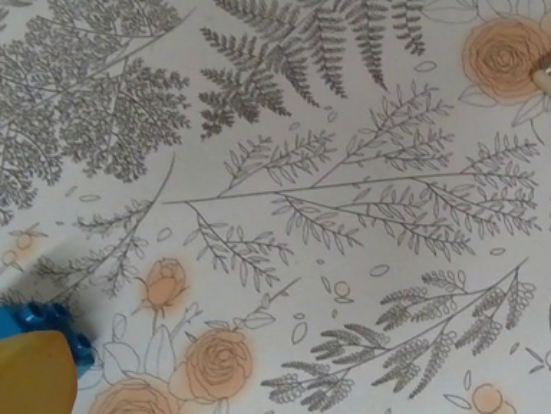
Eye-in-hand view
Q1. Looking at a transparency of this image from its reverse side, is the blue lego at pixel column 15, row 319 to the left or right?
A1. right

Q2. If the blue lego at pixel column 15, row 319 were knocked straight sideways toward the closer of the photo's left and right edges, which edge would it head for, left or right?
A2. left

